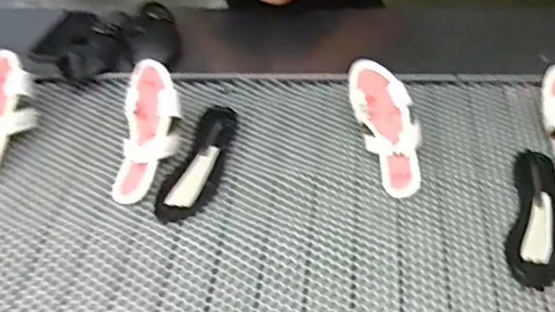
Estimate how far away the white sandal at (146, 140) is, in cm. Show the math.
Opposite edges: (155, 60), (134, 204)
Real size ≈ 23.6 cm
Apparent size = √((155 - 134)² + (204 - 60)²) = 146 px
Focal length ≈ 610 px
Distance from the camera = focal length · real size / apparent size = 610 · 23.6 / 146 = 98.6 cm
